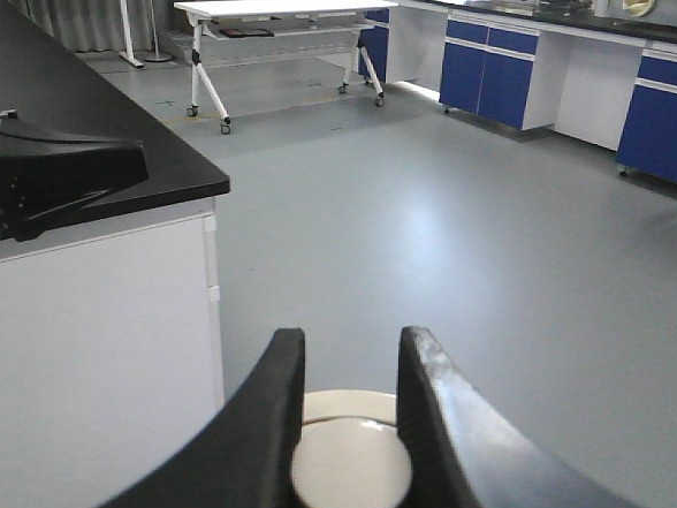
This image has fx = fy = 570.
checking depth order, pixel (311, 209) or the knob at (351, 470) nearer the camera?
The knob at (351, 470).
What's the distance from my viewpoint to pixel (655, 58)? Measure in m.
2.78 m.
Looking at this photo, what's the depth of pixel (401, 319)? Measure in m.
1.94 m.
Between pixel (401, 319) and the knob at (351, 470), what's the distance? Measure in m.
1.87 m.
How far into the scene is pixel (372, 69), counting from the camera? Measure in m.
4.30 m.
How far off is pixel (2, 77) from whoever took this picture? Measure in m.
1.50 m.
